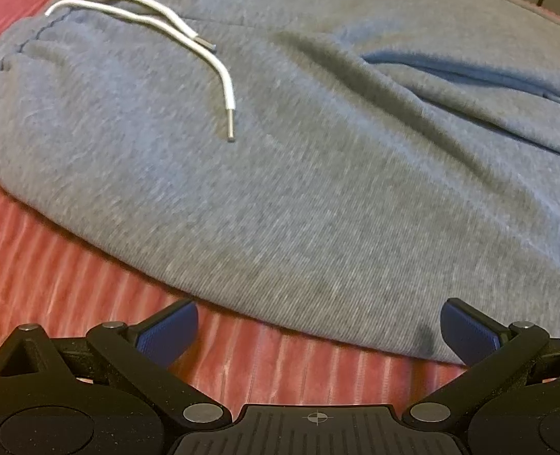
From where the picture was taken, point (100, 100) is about 23 centimetres away.
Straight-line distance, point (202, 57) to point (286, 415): 27 centimetres.
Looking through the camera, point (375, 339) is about 17 centimetres away.
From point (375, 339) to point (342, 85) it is 18 centimetres.
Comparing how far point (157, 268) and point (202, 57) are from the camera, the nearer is point (157, 268).
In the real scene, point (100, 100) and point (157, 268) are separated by 13 centimetres, point to point.
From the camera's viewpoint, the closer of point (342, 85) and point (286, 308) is point (286, 308).
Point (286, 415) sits 6 centimetres from the camera.
